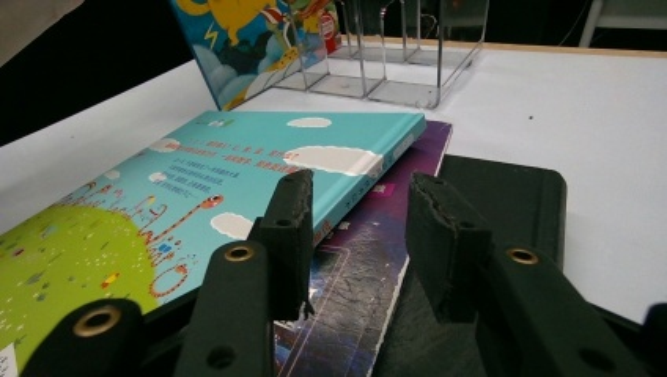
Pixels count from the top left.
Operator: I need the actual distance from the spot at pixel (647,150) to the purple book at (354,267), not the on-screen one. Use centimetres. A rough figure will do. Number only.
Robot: 24
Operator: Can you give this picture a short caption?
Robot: Gripper above stacked books
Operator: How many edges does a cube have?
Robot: A cube has twelve edges.
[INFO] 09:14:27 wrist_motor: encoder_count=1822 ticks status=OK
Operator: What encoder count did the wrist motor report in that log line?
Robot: 1822 ticks
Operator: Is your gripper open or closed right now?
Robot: It's open.
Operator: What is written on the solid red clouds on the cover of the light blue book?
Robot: The clouds on that cover are white, not red.
